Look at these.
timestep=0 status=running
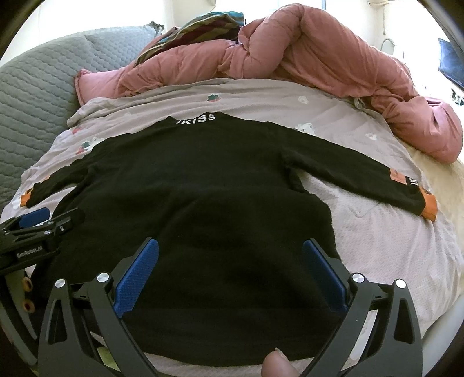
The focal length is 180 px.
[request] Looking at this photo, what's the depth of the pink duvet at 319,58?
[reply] 42.3 cm
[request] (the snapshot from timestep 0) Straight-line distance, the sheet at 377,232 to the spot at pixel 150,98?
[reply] 73.9 cm
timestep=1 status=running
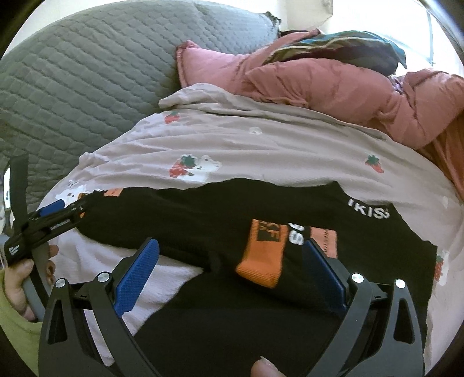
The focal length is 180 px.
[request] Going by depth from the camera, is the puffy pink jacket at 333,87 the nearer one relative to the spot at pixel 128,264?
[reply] No
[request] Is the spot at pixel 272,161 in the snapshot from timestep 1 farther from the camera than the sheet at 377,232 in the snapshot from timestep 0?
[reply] Yes
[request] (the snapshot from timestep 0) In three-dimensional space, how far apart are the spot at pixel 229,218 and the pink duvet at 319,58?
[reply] 61.6 cm
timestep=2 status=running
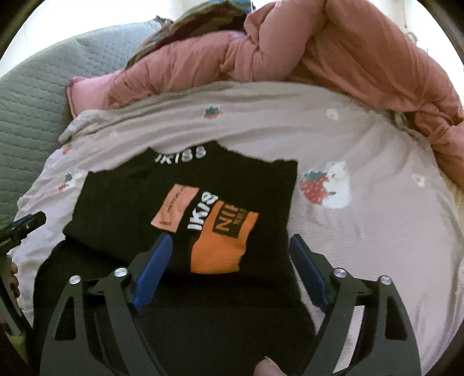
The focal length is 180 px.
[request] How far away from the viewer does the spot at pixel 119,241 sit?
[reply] 17.9 cm
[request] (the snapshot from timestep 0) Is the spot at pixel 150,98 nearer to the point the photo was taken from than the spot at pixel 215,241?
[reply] No
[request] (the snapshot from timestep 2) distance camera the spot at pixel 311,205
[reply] 21.2 cm
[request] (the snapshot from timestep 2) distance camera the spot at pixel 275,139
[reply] 29.7 cm
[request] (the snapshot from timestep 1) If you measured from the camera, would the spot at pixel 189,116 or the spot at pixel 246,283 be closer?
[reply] The spot at pixel 246,283
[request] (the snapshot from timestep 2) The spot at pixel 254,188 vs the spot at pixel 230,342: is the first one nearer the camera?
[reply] No
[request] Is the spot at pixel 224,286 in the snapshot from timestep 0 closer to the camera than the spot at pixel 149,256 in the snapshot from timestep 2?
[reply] No
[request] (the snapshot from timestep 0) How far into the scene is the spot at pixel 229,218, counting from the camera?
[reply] 18.1 cm
